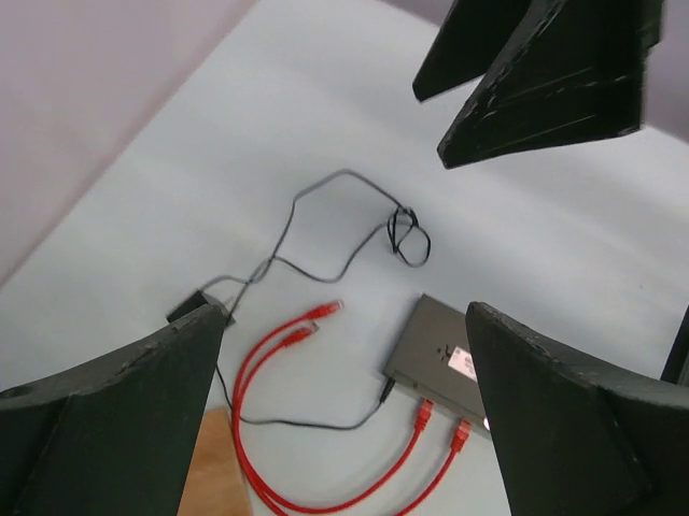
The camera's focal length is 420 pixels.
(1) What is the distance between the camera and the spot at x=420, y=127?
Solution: Approximately 0.553 m.
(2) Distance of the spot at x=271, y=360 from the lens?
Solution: Approximately 0.465 m.
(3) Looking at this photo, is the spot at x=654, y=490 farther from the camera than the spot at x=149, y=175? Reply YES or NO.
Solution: NO.
